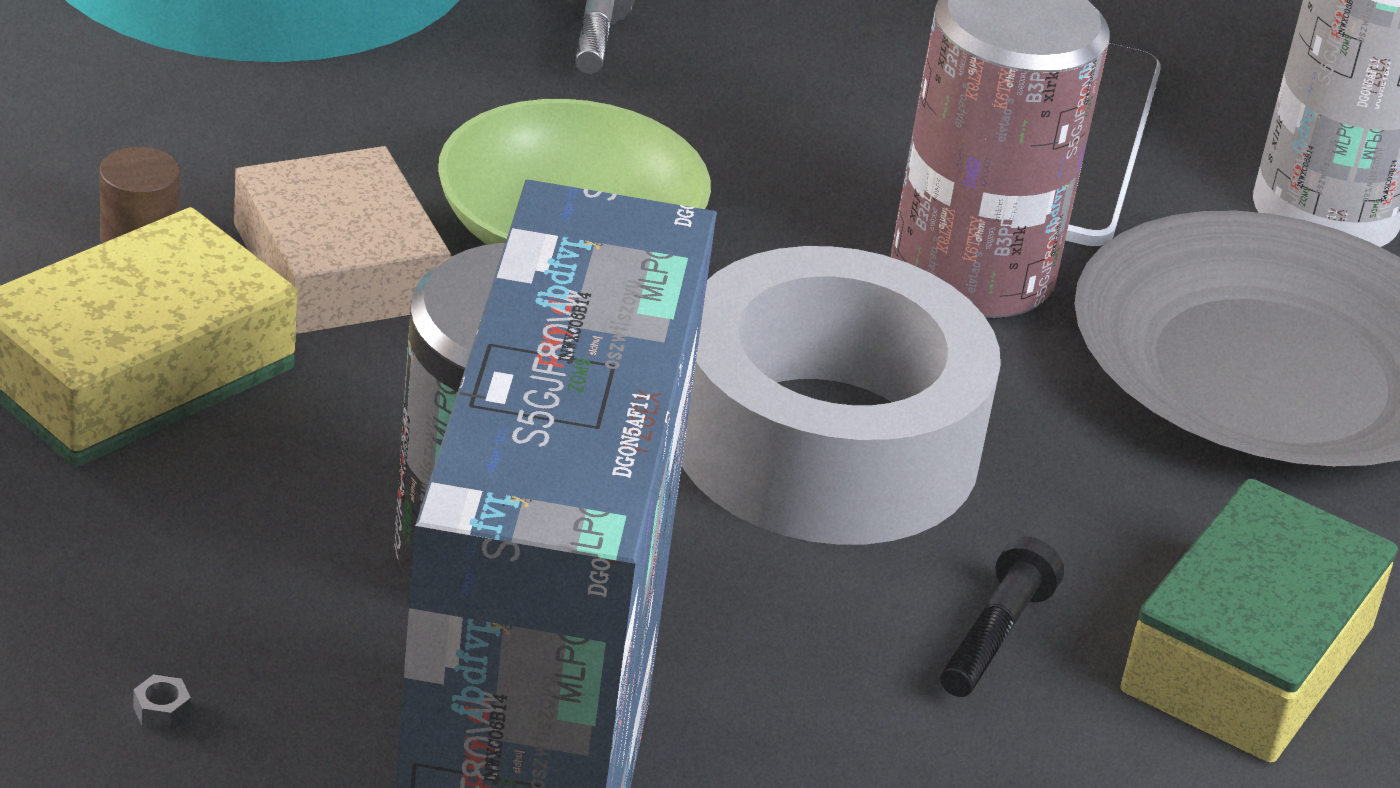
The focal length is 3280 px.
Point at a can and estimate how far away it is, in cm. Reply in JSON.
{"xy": [1000, 146], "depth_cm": 122.2}
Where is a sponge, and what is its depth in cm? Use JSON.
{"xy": [140, 335], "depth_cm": 115.1}
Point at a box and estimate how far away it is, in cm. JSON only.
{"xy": [556, 500], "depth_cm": 85.0}
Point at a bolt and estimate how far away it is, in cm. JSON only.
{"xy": [596, 29], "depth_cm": 137.5}
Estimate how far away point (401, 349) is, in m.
1.222
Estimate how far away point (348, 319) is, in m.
1.227
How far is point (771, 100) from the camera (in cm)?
138.4
